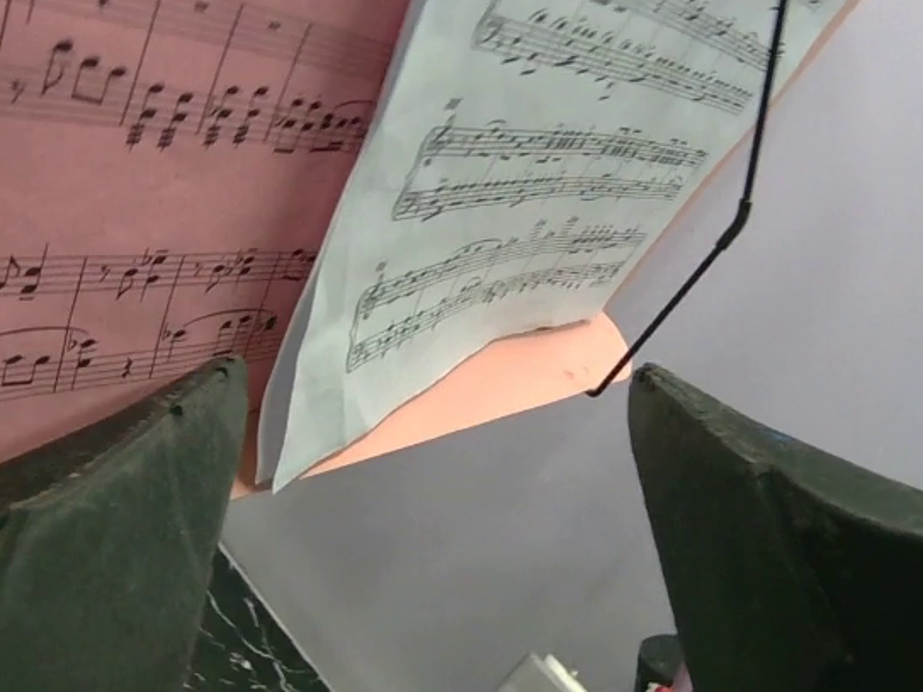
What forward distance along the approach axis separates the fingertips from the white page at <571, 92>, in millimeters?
77 mm
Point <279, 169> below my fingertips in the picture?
No
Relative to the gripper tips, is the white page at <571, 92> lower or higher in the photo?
Higher
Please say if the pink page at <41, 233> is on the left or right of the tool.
Left
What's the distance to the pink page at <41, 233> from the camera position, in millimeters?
113 mm
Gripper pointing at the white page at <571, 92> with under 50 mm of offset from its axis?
Yes
